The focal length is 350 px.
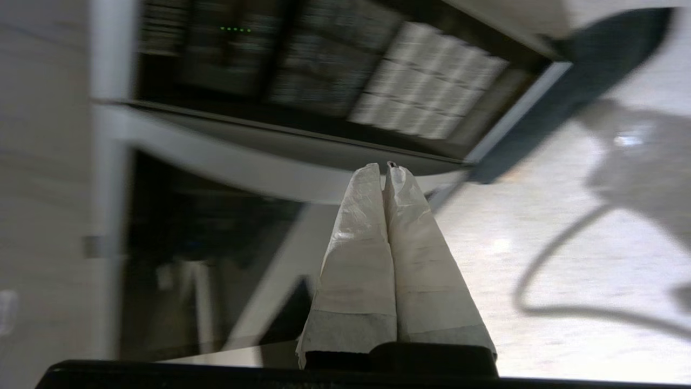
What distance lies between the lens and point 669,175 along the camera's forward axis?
0.196 meters

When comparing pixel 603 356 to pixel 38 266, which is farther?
pixel 38 266

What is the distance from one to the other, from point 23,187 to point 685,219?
800 millimetres

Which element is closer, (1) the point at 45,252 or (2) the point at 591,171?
(2) the point at 591,171

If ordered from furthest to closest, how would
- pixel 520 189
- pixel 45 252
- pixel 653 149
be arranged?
pixel 45 252, pixel 520 189, pixel 653 149

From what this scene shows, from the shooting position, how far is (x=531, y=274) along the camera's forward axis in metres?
0.256

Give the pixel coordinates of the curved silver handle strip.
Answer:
[243,162]

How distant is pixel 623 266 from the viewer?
0.688ft

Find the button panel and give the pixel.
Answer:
(426, 98)

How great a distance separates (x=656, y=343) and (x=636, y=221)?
7.0cm

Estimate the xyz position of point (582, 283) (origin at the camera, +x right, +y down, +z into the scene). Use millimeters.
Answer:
(159, 60, 227)

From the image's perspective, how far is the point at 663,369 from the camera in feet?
0.639

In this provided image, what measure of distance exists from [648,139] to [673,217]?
0.048 metres

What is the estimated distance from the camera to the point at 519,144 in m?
0.264

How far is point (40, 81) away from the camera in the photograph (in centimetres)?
43.8

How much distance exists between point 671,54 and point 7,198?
2.733ft

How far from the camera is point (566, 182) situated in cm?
24.0

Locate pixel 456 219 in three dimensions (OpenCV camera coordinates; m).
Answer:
(0.101, 0.022, 0.314)

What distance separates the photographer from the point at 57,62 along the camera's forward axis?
1.398 feet
